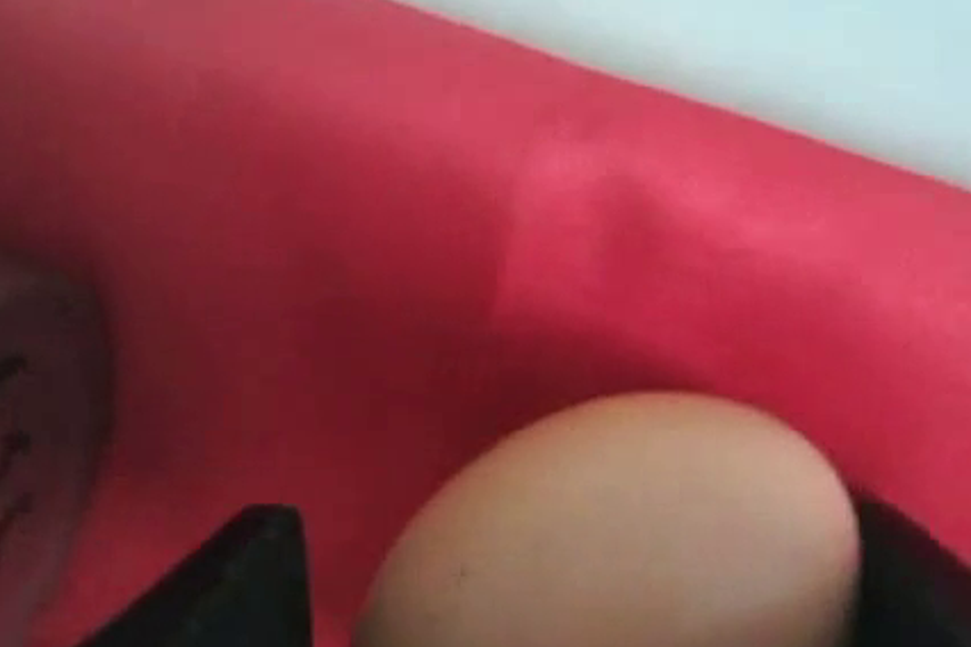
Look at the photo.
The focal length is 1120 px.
Give the two-axis move, ignoring depth, that centers the gripper on the red cloth at (374, 231).

About 0.021 m left and 0.033 m up.

Tell me how much farther the gripper must advance to line up with the red cloth at (374, 231).

Estimated 0.019 m.

